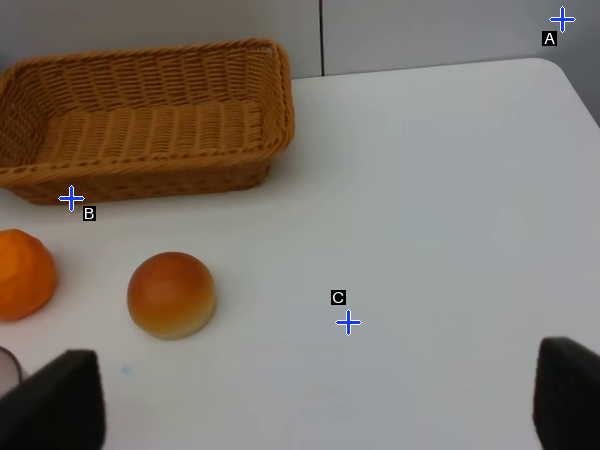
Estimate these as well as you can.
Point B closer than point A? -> yes
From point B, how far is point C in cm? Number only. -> 28.3
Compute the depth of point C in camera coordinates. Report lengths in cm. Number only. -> 43.2
